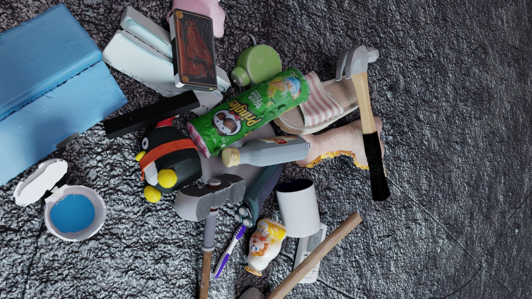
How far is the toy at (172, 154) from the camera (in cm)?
61.6
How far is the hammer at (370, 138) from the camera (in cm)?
80.4
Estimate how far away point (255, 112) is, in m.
0.634
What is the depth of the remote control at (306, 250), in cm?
84.3
